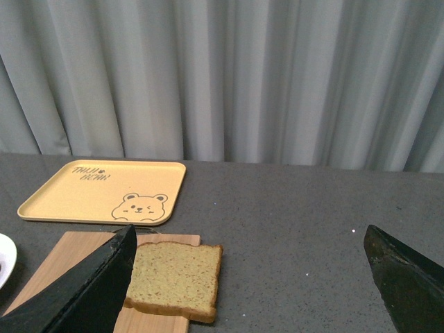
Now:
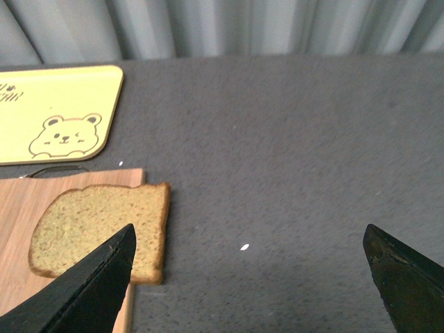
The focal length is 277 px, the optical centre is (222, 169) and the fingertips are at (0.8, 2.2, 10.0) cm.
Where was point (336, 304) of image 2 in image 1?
out of view
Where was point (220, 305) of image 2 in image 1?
out of view
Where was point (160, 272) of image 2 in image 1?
[214, 310]
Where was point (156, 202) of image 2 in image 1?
[212, 258]
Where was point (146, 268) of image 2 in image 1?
[204, 305]
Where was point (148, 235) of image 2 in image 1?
[206, 281]
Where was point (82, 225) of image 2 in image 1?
[155, 268]
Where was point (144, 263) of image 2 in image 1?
[203, 301]
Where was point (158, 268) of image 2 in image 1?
[213, 307]
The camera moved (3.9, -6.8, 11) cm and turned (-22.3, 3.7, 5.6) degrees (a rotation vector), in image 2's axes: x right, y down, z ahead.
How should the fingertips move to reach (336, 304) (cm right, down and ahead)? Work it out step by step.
Same point in image 1: out of view, so can't triangulate
Depth by eye ≈ 27.6 cm
Right of the camera = (x - centre x) * depth / focal length = (336 - 222) * 27.6 / 277 = 11.4 cm
Down from the camera = (y - centre y) * depth / focal length = (304 - 169) * 27.6 / 277 = 13.5 cm
Offset = (right, down, depth) - fingertips = (11.4, 13.5, 27.6) - (0.8, 2.2, 10.0) = (10.6, 11.3, 17.6) cm
Between the fingers? no
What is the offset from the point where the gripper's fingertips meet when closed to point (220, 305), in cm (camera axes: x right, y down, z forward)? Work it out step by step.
Same point in image 1: out of view, so can't triangulate
Depth by eye ≈ 27.9 cm
Right of the camera = (x - centre x) * depth / focal length = (220 - 222) * 27.9 / 277 = -0.2 cm
Down from the camera = (y - centre y) * depth / focal length = (305 - 169) * 27.9 / 277 = 13.7 cm
Offset = (right, down, depth) - fingertips = (-0.2, 13.7, 27.9) - (0.8, 2.2, 10.0) = (-1.0, 11.5, 17.9) cm
Between the fingers? no
